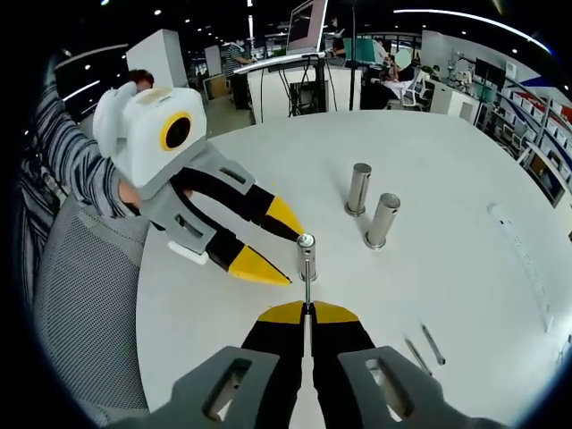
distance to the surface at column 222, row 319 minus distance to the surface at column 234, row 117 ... -2564 millimeters.
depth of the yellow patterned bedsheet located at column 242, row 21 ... No yellow patterned bedsheet in view.
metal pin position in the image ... column 307, row 254
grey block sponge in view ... No.
